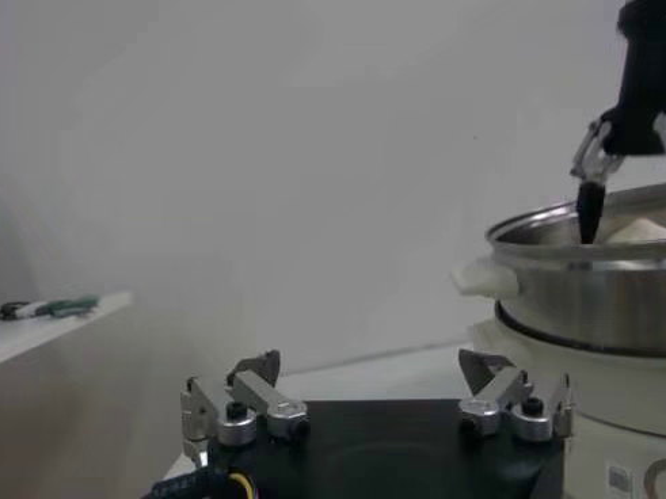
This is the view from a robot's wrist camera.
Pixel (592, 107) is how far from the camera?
The depth is 26.4 inches.
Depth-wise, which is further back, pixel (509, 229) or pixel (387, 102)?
Pixel (387, 102) is more distant.
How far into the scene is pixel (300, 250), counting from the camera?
Somewhere near 29.9 inches.
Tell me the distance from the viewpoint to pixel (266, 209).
I'd estimate 29.7 inches.
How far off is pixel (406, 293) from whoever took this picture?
29.5 inches or so.
